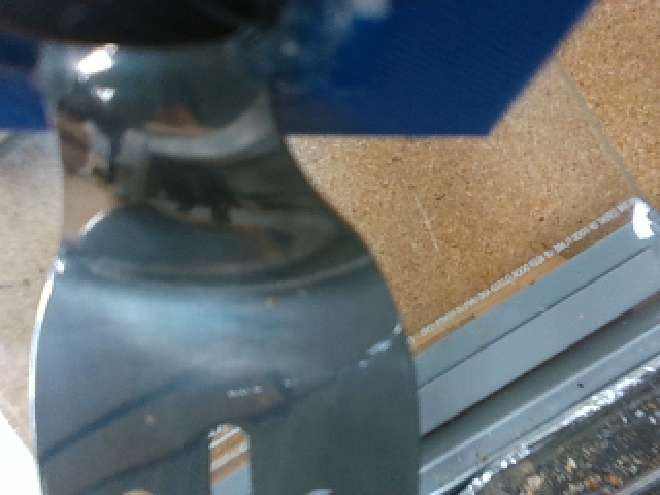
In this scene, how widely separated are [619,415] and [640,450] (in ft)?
0.068

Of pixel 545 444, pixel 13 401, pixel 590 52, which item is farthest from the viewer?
pixel 13 401

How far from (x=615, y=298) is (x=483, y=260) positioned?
0.075 metres

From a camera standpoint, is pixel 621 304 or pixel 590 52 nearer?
pixel 621 304

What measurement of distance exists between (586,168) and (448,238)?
0.208 feet

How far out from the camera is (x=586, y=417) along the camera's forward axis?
191 millimetres

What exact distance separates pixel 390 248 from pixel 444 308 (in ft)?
0.117

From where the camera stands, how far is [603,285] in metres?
0.201

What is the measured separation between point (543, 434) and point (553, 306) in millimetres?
40

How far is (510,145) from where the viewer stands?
0.854 feet

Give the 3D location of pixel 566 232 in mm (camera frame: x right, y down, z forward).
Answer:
(96, -5, 269)

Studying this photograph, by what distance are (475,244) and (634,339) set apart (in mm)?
88

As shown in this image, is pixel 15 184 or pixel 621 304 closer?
pixel 621 304

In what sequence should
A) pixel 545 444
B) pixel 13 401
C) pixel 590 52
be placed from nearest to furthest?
1. pixel 545 444
2. pixel 590 52
3. pixel 13 401

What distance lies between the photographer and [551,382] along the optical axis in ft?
0.646

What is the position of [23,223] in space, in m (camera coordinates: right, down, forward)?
(-0.131, -0.009, 0.263)

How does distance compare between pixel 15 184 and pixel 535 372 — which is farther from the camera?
pixel 15 184

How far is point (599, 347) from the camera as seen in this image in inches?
7.81

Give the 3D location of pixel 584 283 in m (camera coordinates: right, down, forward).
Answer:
(0.079, 0.012, 0.204)

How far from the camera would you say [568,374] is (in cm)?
19.6

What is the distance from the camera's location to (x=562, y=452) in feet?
0.679

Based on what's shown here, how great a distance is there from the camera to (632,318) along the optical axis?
20.0 centimetres

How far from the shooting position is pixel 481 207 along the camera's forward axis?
0.266m
